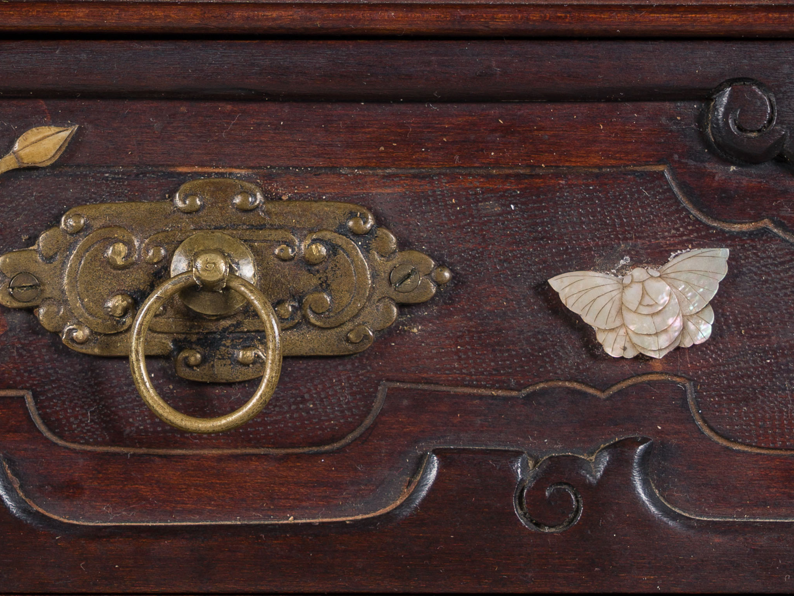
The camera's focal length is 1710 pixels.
How far into the scene is the carved cartouche panel at column 359, row 444, counting from the camera (inches)? Roughly 12.5 inches.
Compute the depth of the brass ring pull handle in camera coordinates. (Unit: inches) Roughly 11.7 inches.
What's the depth to the ornate bronze fitting (inches)? Roughly 12.1 inches.
Estimate how far from the lens the mother-of-pearl butterfly inlay at column 647, row 303 is. (Unit: inches) Roughly 12.3 inches.
how far away is the carved cartouche panel at column 359, row 444 from the brass ring pull handle at column 269, row 354
(Unit: inches) Roughly 1.3 inches.
the depth at the point at column 158, row 150 (inches)? Roughly 12.4 inches.
i need the depth for the point at column 362, row 141
(Unit: inches) Roughly 12.4 inches.
